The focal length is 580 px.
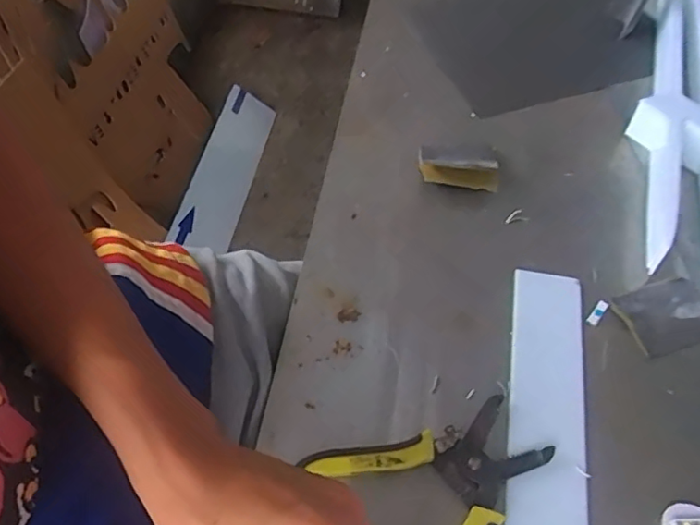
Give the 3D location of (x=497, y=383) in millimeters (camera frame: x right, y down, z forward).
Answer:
(105, 86, 423)

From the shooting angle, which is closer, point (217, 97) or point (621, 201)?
point (621, 201)

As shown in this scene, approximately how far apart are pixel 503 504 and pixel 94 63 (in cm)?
136.5

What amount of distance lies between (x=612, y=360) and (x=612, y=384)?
2.1 cm

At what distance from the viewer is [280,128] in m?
1.745

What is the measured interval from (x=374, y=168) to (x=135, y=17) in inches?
50.60

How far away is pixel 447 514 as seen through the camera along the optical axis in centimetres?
38.0

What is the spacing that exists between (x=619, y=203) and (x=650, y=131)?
2.83 inches

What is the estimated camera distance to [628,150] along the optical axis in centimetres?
55.8

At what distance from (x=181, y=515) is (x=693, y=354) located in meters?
0.376

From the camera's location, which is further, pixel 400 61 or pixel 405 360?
pixel 400 61

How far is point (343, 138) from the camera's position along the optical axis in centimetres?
58.0

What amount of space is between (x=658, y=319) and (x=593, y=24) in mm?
446

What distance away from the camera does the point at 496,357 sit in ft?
1.439

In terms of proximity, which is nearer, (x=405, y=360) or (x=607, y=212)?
(x=405, y=360)

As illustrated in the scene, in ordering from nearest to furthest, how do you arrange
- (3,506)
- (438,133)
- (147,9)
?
(3,506) < (438,133) < (147,9)

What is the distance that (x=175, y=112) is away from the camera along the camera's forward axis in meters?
1.617

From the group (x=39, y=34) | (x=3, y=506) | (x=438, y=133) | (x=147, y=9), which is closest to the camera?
(x=3, y=506)

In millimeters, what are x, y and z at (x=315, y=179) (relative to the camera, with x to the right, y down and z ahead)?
(-98, -233, 1647)

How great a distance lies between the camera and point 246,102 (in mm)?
1745

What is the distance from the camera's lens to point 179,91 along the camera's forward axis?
1.659 metres

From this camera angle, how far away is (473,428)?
39.8 centimetres

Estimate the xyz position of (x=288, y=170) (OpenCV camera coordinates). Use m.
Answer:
(-0.173, -0.259, 1.641)
